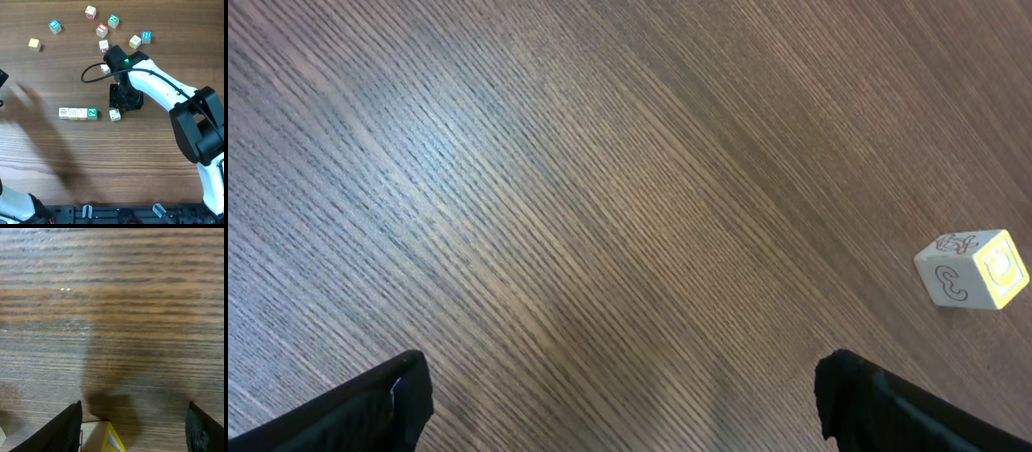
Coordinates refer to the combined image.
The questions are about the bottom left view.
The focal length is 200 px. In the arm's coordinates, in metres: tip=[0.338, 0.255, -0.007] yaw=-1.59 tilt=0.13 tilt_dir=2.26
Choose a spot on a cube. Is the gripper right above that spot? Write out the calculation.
Cube: pixel (99, 437)
Spot straight below the gripper: (134, 406)
Error right in the image: about -0.016 m
Error up in the image: about -0.012 m
Image right, in the arm's axes = (cos(yaw), sin(yaw)) = (cos(-1.59), sin(-1.59)) = (-0.019, -1.000)
Image up, in the arm's axes = (-sin(yaw), cos(yaw)) = (1.000, -0.019)
Move = error right * image right + error up * image up = -0.016 * (-0.019, -1.000) + (-0.012) * (1.000, -0.019) = (-0.012, 0.016) m
Target = tip + move = (0.338, 0.255) + (-0.012, 0.016) = (0.326, 0.271) m
Length of the move = sqrt((-0.012)^2 + 0.016^2) = 0.02000 m
Lined up (within 0.02 m)? 0.02000 >= 0.02, so no
